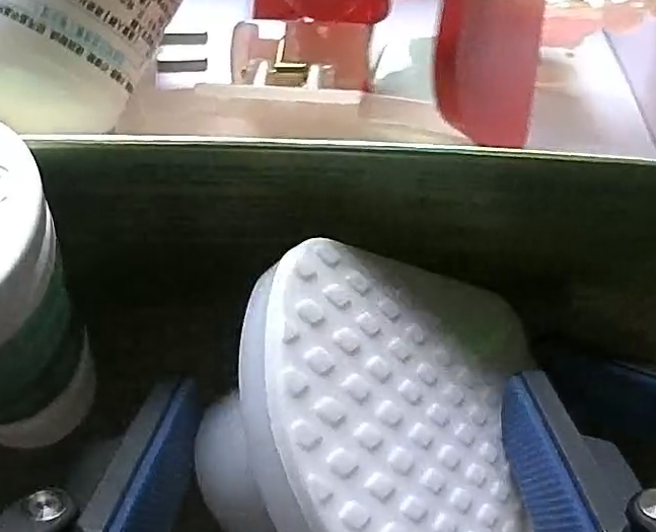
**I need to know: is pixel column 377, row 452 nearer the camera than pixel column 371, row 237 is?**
Yes

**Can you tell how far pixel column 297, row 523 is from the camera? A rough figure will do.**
82 mm

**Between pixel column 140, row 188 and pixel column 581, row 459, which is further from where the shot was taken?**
Pixel column 140, row 188

